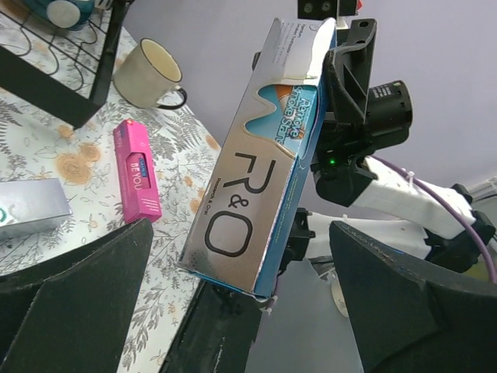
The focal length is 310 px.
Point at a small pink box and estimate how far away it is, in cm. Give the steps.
Location: (133, 153)
Edge pixels: (118, 174), (153, 168)
Span in the image = √((153 - 118)² + (174 - 168)²) = 36 px
True span ≈ 4.8 cm
Depth = focal length × true span / span in the image = 310 × 4.8 / 36 = 41.3 cm
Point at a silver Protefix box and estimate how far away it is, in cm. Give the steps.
Location: (33, 205)
Edge pixels: (32, 180), (36, 232)
Span in the image = √((36 - 32)² + (232 - 180)²) = 52 px
True span ≈ 5.2 cm
Depth = focal length × true span / span in the image = 310 × 5.2 / 52 = 31.0 cm
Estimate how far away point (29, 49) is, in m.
0.415
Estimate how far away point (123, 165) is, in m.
0.432
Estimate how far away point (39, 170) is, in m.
0.344
